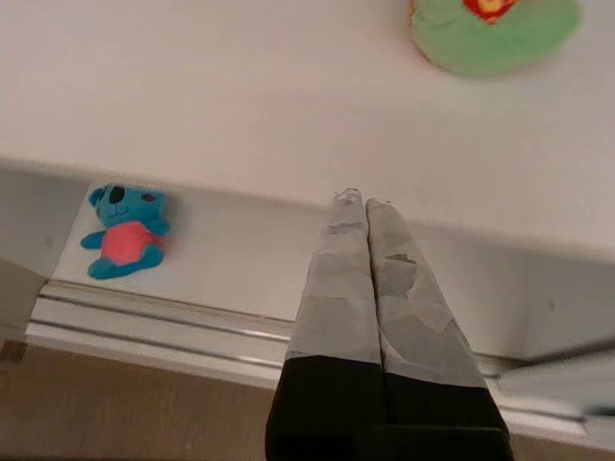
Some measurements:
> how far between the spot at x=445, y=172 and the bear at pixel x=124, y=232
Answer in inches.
Approx. 22 in
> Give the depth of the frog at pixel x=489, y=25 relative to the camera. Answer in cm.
Approx. 28 cm
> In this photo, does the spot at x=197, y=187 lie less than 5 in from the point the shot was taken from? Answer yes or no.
No
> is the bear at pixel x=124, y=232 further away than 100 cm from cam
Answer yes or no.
No
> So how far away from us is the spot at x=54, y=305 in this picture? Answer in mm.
Approx. 742 mm
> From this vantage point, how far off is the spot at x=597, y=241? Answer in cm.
Approx. 28 cm
